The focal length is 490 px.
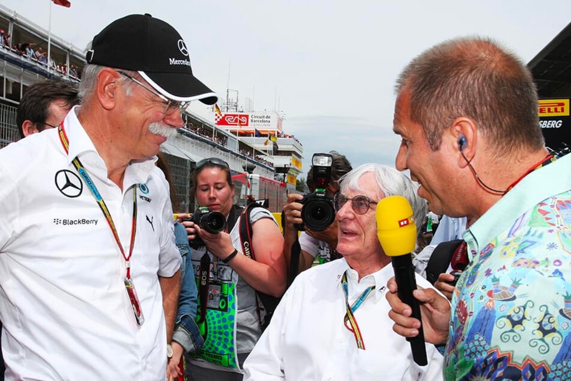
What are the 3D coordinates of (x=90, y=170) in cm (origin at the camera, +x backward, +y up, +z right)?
(-211, 8, -84)

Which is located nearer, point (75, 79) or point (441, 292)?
point (441, 292)

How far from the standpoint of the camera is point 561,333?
1.00 m

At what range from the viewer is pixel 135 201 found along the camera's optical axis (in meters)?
2.32

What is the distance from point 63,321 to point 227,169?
2.34 m

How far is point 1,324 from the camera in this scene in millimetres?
2043

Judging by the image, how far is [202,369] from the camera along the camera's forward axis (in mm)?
3604

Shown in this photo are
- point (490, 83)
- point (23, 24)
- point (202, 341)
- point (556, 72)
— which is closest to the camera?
point (490, 83)

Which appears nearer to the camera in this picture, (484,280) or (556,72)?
(484,280)

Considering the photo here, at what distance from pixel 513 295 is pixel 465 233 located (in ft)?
1.21

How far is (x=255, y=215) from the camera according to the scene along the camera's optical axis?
3.67 meters

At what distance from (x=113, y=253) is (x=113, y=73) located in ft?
2.64

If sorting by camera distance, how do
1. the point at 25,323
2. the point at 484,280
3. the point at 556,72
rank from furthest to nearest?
the point at 556,72 > the point at 25,323 > the point at 484,280

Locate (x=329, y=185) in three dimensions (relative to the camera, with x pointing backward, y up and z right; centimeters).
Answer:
(-381, 4, 34)

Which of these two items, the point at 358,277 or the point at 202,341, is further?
the point at 202,341

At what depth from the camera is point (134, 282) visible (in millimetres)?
2174

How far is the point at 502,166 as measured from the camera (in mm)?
1347

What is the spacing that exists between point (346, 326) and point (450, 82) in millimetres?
1485

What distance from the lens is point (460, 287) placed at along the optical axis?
1229 mm

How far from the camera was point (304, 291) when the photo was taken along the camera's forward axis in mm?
2725

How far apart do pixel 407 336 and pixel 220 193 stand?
2.64 meters

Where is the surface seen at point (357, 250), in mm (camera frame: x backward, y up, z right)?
(-2725, -333, 402)

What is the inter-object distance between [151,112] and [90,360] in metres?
1.09
